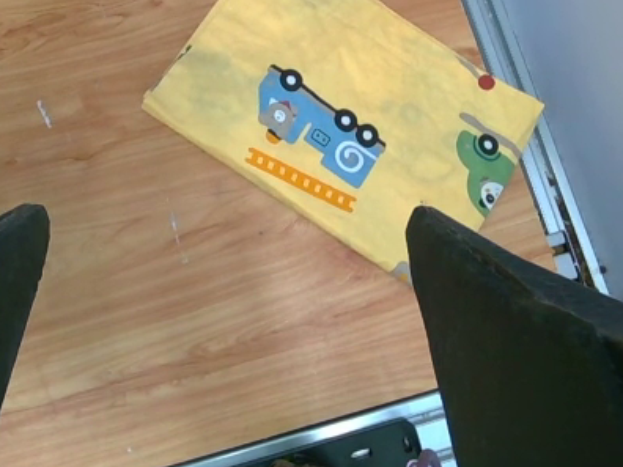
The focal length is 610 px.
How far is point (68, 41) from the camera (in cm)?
52.8
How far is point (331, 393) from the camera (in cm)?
47.1
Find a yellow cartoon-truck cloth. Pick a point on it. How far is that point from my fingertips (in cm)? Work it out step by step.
Where the fingertips would meet: at (225, 224), depth ≈ 14.9 cm
Yellow cartoon-truck cloth: at (304, 84), depth ≈ 50.7 cm
Forward = object depth − fingertip depth = 50.7 − 14.9 = 35.8 cm
Right of the fingertips ≈ 5.0 cm
Down from the fingertips ≈ -6.9 cm
Distance = √(forward² + right² + down²) = √(35.8² + 5.0² + (-6.9)²) = 36.8 cm
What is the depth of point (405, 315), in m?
0.485
